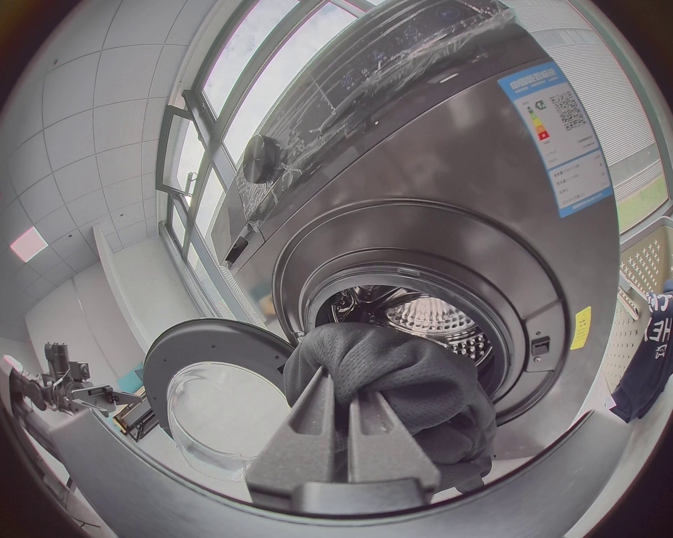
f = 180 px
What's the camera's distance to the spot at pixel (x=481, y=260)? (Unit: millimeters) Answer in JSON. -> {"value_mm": 132}
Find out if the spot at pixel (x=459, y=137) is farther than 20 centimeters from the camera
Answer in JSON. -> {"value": false}
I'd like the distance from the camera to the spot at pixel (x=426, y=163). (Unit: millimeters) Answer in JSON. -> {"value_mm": 120}
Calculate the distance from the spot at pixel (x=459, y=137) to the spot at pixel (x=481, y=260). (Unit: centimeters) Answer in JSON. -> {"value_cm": 10.1}
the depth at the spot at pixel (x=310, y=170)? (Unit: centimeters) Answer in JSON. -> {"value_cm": 17.0}
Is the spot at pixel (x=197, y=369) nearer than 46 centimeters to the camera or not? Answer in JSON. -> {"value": true}
